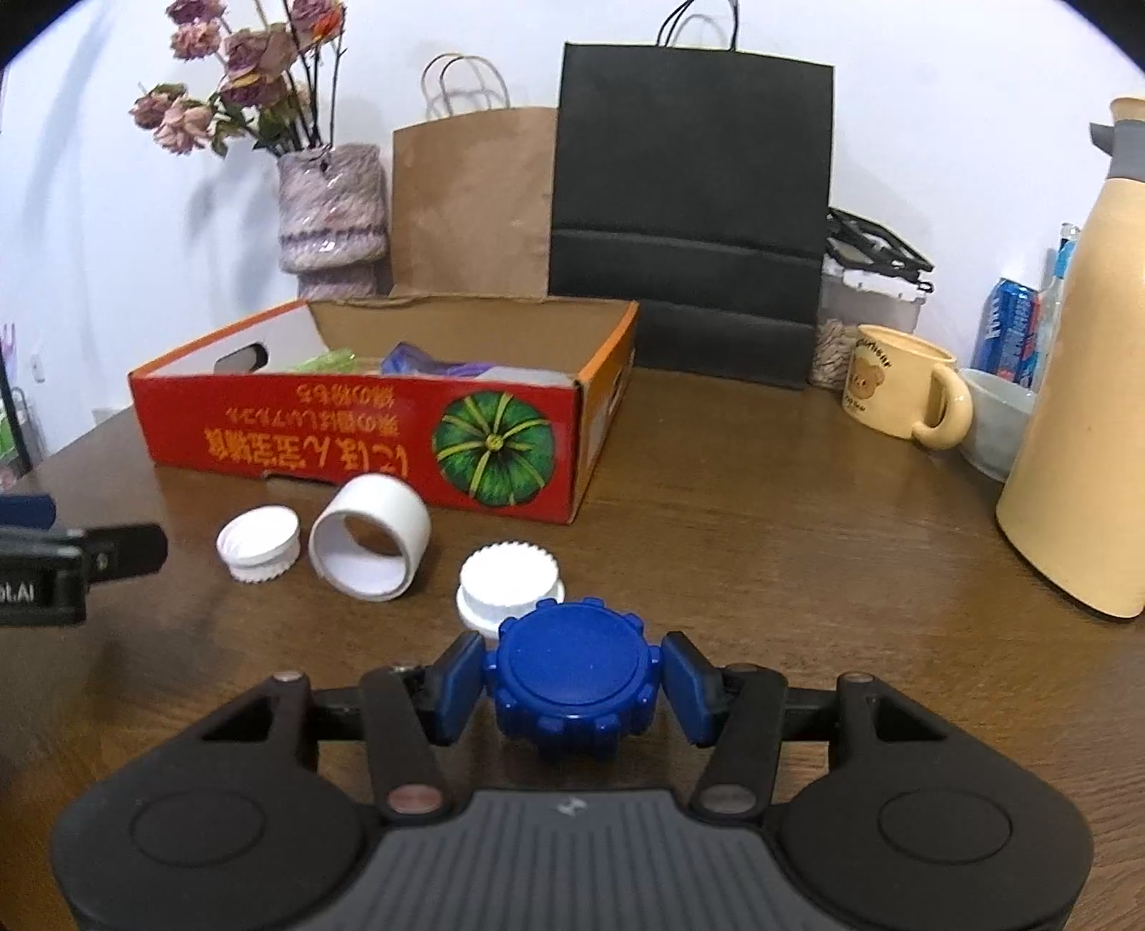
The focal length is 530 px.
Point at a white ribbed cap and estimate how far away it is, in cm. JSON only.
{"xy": [509, 581], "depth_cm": 19.5}
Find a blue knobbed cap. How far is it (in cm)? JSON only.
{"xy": [573, 667], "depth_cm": 13.3}
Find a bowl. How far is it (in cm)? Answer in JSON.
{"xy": [999, 423], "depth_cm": 30.6}
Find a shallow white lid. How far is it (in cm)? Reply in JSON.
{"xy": [258, 541], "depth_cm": 20.8}
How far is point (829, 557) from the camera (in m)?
0.242
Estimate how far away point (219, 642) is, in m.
0.177
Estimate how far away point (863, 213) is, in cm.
45.3
